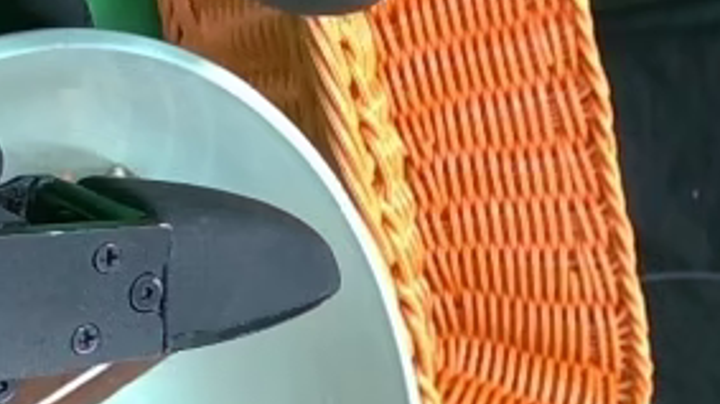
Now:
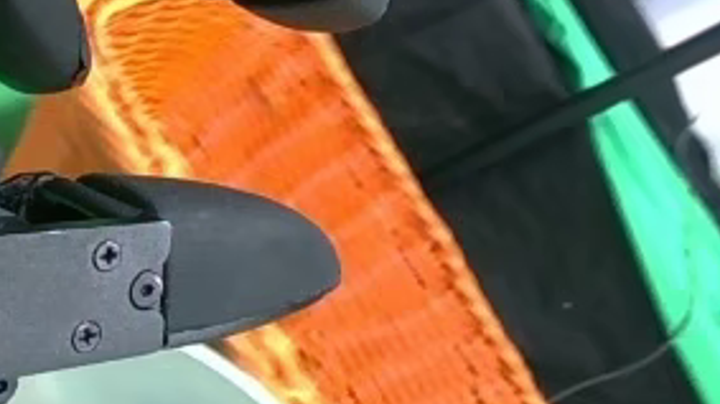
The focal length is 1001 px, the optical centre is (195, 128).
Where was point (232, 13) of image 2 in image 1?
out of view
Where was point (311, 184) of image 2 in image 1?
out of view
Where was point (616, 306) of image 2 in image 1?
out of view
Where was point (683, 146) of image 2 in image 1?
out of view
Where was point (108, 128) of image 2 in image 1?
out of view
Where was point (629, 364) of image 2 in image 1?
out of view
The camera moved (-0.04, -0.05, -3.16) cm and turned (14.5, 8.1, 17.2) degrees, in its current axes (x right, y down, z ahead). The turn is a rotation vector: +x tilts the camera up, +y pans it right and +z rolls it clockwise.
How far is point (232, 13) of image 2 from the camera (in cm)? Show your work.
In image 1: out of view, so can't triangulate
Depth by eye ≈ 45.4 cm
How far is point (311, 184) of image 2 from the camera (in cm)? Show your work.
In image 1: out of view, so can't triangulate
Depth by eye ≈ 47.3 cm
